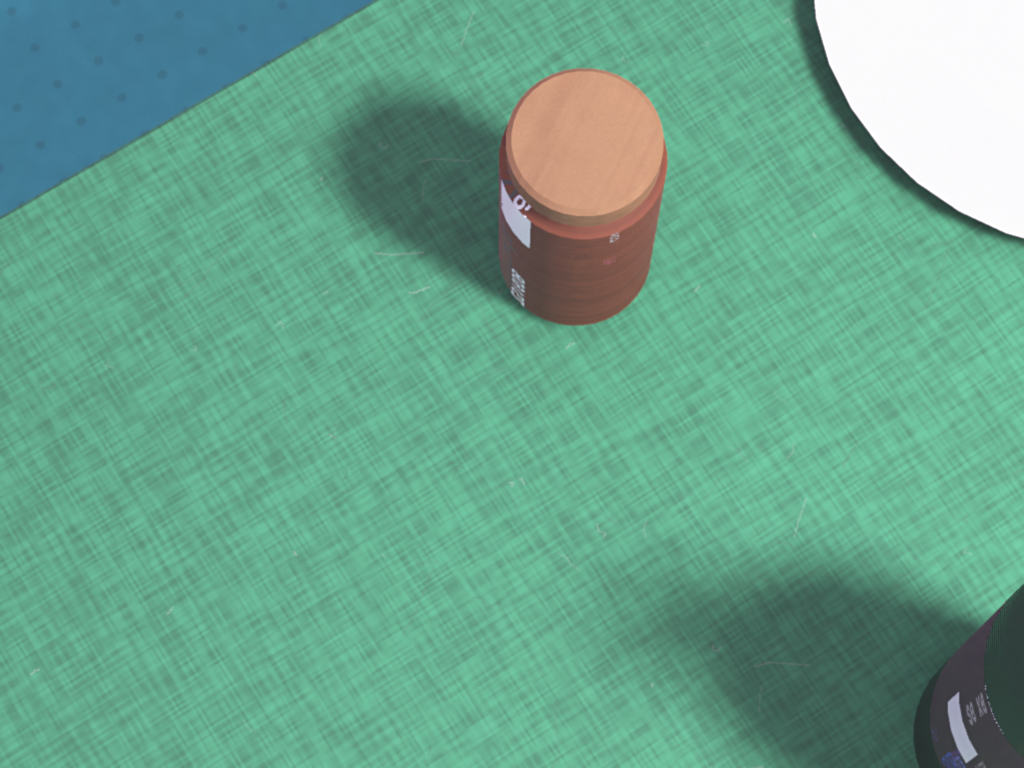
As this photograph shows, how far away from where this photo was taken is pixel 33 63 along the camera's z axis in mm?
2007

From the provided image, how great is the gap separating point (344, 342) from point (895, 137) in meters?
0.236

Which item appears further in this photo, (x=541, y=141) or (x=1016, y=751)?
(x=541, y=141)

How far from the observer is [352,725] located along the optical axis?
38.95 inches

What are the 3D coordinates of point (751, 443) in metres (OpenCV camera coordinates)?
(0.095, 0.023, 1.020)

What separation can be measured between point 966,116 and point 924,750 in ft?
0.857

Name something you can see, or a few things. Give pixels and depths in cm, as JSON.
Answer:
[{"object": "jar", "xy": [580, 195], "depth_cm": 90.8}]

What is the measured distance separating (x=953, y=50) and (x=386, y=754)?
0.369m

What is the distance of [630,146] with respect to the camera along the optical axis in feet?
2.997

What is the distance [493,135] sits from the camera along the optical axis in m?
1.055

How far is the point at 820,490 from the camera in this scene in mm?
1015

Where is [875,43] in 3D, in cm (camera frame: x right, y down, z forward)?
(14.8, -13.9, 105.3)

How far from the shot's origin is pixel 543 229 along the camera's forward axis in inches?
36.46

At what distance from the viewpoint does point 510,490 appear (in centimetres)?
101.5

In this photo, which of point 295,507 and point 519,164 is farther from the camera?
point 295,507

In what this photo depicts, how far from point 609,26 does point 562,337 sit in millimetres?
136

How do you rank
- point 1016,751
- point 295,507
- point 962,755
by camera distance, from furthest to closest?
point 295,507, point 962,755, point 1016,751

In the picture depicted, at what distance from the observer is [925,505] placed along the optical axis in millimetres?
1014
